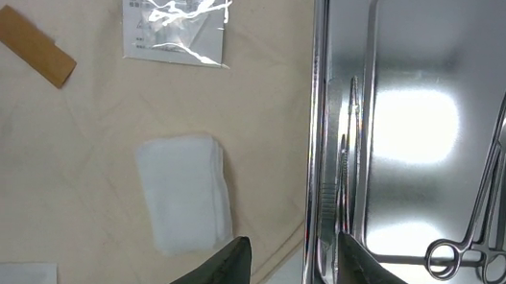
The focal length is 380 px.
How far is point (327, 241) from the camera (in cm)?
24.2
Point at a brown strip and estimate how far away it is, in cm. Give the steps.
Location: (35, 45)
Edge pixels: (21, 59), (43, 32)
Span in pixels = √((43 − 21)² + (59 − 32)²) = 35 px
Physical span ≈ 2.3 cm
Distance from the camera = focal length × physical span / span in pixels = 380 × 2.3 / 35 = 25.0 cm
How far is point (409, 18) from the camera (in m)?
0.229
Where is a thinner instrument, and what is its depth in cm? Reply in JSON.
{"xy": [345, 182], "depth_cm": 24.0}
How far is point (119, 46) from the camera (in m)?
0.238
